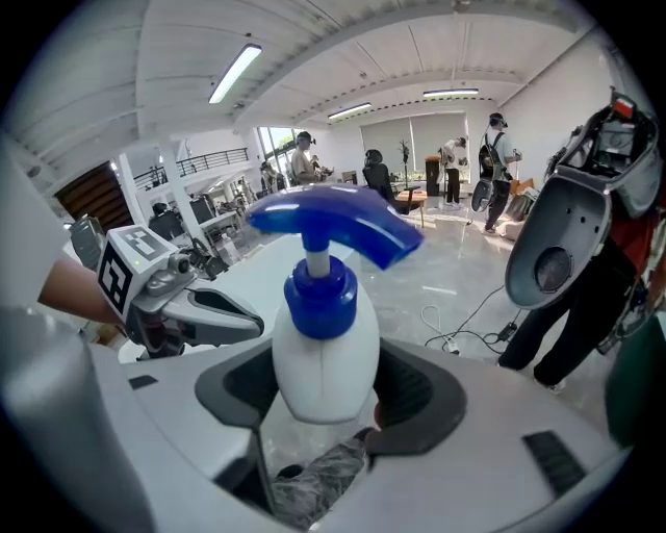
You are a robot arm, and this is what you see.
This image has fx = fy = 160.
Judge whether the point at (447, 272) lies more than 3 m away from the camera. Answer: No.
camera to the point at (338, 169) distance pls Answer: 5.75 m.
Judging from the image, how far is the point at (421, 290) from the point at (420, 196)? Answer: 1.87 m.
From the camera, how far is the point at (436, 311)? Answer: 1.04 m.
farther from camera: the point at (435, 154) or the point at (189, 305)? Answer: The point at (435, 154).
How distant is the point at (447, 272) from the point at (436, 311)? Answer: 0.56 m.
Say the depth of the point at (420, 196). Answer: 2.33 m.
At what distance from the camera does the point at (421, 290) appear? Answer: 1.26 m.
